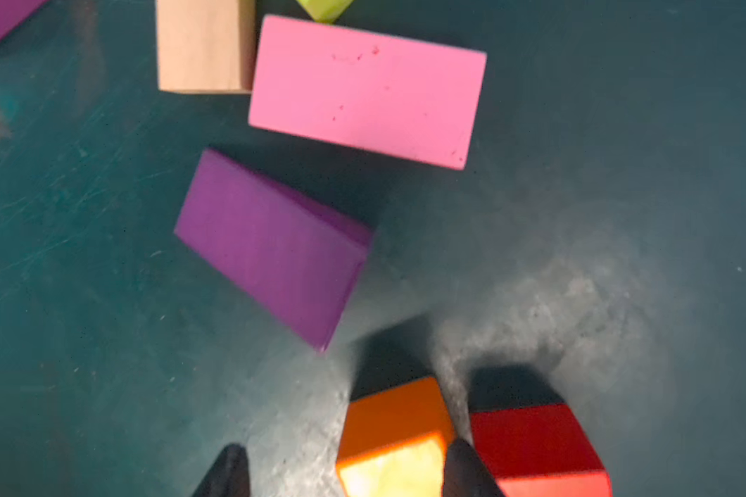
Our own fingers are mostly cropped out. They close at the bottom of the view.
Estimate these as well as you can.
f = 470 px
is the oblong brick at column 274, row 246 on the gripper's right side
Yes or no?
no
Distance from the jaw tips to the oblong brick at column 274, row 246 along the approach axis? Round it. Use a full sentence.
The forward distance from the fingertips along the gripper's axis to the oblong brick at column 274, row 246 is 2 inches.
